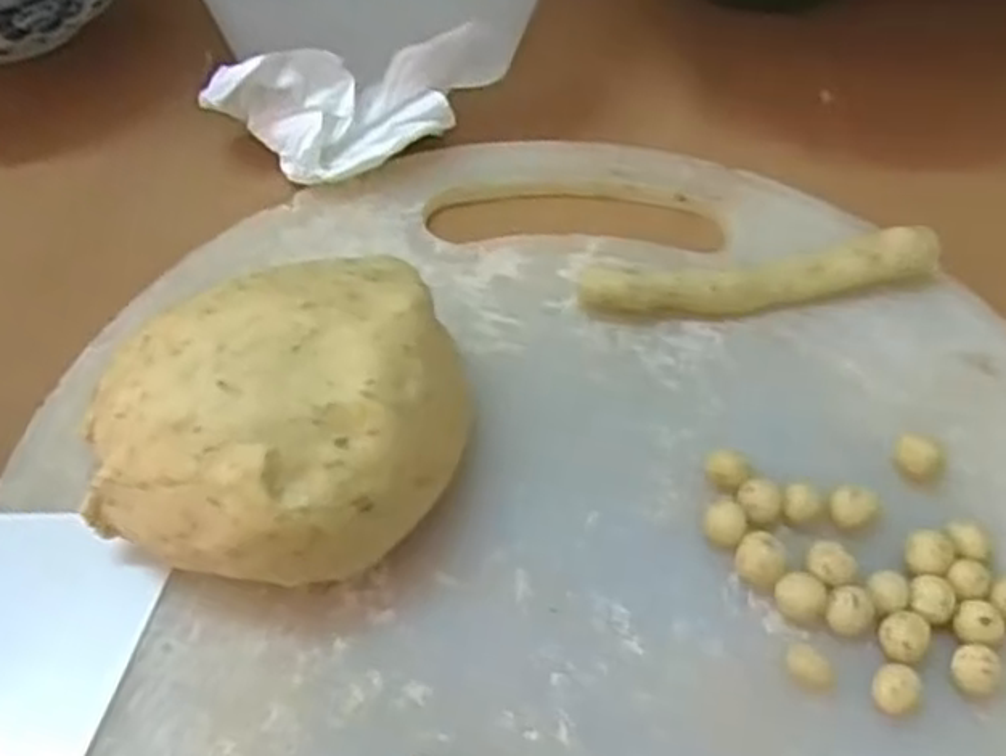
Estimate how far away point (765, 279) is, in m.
0.346
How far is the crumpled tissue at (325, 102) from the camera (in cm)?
37.1
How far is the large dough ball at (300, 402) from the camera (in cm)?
28.5
